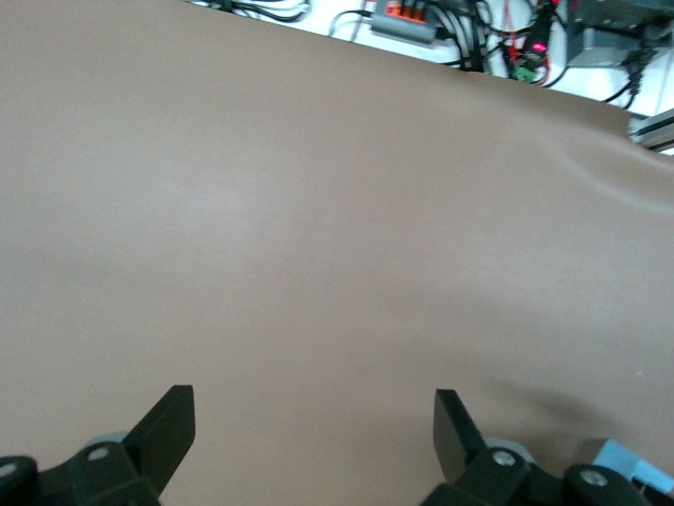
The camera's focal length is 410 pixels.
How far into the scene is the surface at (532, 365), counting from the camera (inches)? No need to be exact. 24 inches from the camera.
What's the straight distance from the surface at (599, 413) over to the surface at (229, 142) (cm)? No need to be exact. About 68 centimeters.
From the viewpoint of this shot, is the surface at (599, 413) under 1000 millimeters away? yes
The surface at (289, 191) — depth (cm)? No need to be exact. Looks like 60 centimeters.
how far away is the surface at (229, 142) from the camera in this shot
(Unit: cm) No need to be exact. It's 60 centimeters away.
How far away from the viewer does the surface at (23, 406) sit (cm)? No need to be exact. It's about 59 centimeters away.
